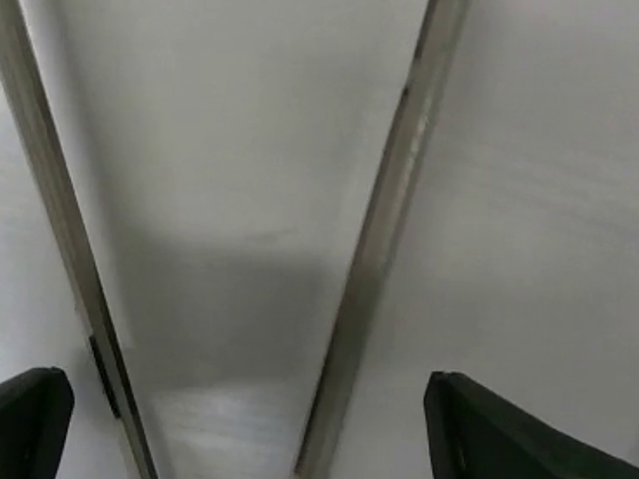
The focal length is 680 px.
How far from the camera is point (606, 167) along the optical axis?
0.162 m

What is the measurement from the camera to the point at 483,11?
14.9 cm

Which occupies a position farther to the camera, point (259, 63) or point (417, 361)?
point (417, 361)

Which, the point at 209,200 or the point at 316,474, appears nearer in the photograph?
the point at 209,200

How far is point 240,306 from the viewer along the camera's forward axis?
0.155 m

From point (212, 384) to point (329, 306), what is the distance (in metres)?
0.033

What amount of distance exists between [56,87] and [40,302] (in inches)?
1.83

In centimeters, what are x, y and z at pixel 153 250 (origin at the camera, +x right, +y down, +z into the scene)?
(-3.7, 0.3, 14.8)

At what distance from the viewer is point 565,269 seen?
0.167 m

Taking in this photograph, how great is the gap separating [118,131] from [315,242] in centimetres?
4.9

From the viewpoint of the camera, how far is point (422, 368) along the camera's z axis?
0.166m

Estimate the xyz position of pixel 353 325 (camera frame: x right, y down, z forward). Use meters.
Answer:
(0.008, 0.020, 0.160)

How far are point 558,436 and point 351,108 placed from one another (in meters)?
0.079

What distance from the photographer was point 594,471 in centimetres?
9.0

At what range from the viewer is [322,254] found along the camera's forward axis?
155mm

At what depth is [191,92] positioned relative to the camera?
142 mm

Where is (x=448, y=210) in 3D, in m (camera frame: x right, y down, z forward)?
(0.029, -0.006, 0.158)

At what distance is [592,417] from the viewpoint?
178 mm

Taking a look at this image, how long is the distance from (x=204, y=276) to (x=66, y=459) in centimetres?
5.6

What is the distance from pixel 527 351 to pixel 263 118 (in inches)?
3.38

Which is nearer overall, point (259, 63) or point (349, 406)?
point (259, 63)
